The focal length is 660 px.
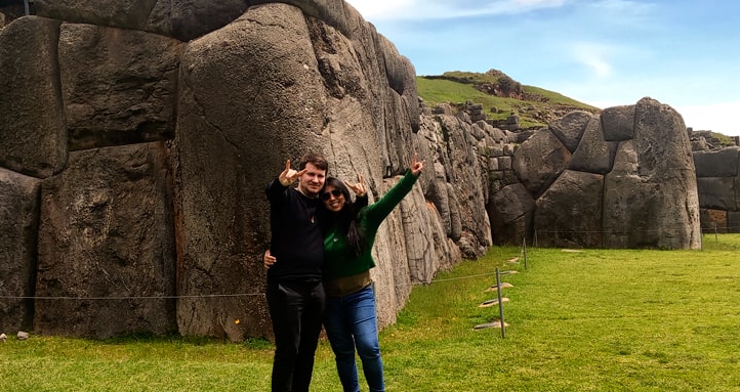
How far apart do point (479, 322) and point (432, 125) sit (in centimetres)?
924

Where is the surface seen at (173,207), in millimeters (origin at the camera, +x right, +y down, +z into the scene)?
(-2692, 151, 9331)

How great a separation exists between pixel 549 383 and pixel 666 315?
12.5 ft

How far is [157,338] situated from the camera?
900 centimetres

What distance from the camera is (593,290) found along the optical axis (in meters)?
11.7

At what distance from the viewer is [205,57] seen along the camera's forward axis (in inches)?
335

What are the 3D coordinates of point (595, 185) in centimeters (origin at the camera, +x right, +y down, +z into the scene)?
(705, -32, 2020)

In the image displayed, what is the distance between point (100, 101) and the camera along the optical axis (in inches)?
378

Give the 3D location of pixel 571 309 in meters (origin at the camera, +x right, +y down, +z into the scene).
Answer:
(3.07, 1.73, 9.92)

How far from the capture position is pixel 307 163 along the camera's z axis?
5315mm

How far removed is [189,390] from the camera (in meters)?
6.54

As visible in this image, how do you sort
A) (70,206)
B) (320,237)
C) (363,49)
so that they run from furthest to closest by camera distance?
(363,49) > (70,206) > (320,237)

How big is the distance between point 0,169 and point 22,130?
644mm

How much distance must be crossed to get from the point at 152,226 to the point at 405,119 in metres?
6.89

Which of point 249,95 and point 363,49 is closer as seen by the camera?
point 249,95

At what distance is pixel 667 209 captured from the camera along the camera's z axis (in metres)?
18.7

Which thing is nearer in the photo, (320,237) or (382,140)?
(320,237)

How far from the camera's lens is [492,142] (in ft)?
79.9

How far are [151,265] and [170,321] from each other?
2.67 ft

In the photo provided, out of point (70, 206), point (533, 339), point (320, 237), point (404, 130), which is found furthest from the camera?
point (404, 130)

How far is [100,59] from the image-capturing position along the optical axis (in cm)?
961

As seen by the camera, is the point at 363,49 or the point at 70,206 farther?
the point at 363,49

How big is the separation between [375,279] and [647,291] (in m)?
5.46
